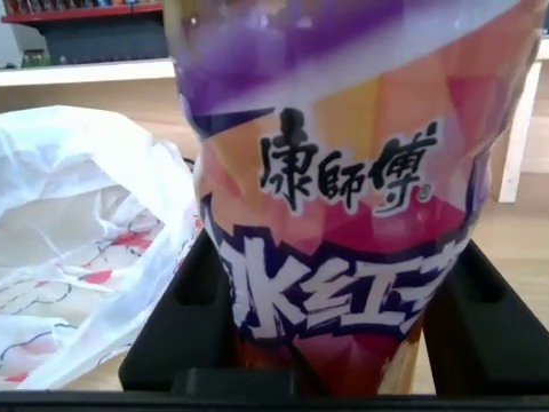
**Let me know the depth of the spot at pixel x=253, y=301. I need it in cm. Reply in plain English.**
Measured from the camera, the spot at pixel x=253, y=301 is 7.2 centimetres away.

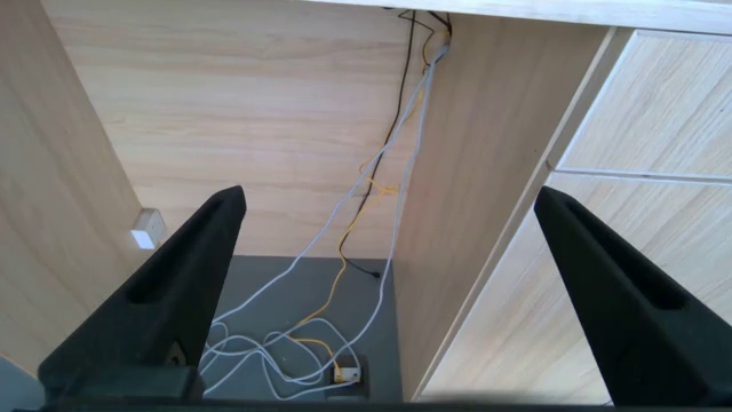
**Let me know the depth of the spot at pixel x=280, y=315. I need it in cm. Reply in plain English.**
Measured from the camera, the spot at pixel x=280, y=315 is 112.7 centimetres away.

